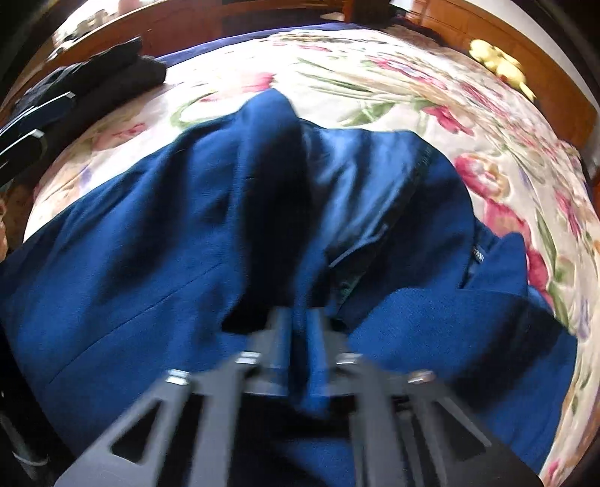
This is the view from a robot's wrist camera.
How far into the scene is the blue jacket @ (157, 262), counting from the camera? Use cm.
The blue jacket @ (157, 262) sits about 14.5 centimeters away.
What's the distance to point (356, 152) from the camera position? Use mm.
Looks like 189 millimeters.
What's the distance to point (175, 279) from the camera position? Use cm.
I'd say 14.1 centimeters.
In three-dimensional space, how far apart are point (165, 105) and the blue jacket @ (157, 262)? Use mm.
That's roughly 319 millimeters.
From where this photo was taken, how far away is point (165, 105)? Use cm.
Around 28.5 centimeters.
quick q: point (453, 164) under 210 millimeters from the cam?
no
